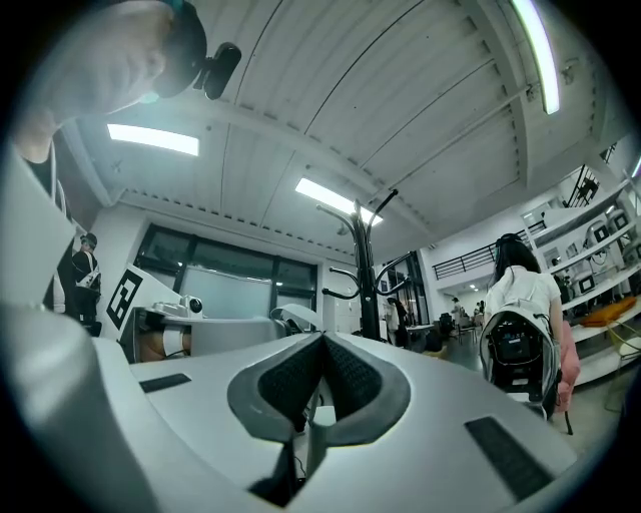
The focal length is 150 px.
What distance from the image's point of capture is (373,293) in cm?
42.5

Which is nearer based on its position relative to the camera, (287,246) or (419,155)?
(419,155)

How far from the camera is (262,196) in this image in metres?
2.038

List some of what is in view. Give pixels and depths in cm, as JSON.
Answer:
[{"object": "coat rack", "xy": [367, 271], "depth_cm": 45.5}]

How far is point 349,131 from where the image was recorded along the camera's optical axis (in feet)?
4.014

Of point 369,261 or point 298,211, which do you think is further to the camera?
point 298,211

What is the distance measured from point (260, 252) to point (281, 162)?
205.6 cm

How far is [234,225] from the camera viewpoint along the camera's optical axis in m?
2.561

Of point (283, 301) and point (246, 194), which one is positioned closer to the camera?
point (246, 194)

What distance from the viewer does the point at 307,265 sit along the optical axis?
3.617m

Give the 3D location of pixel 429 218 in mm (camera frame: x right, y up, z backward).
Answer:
(1916, 674, -2336)

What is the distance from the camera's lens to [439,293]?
5.823 metres

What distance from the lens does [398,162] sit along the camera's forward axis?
1.484m

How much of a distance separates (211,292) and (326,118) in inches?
120.63

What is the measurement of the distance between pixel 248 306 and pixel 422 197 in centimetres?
347.3

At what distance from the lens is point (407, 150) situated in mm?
1331

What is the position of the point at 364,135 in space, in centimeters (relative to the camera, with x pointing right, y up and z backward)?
(42.0, 120.7, -124.7)

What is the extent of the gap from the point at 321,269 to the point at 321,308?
88.1 centimetres
